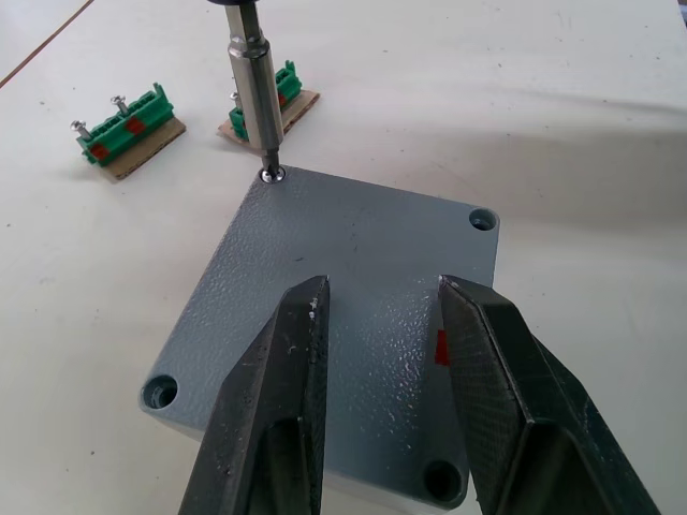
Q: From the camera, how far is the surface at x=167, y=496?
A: It's about 13.0 cm away.
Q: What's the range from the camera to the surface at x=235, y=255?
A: The camera is 11.4 cm from the surface at x=235, y=255.
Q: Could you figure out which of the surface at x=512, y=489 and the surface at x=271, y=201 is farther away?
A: The farther one is the surface at x=271, y=201.
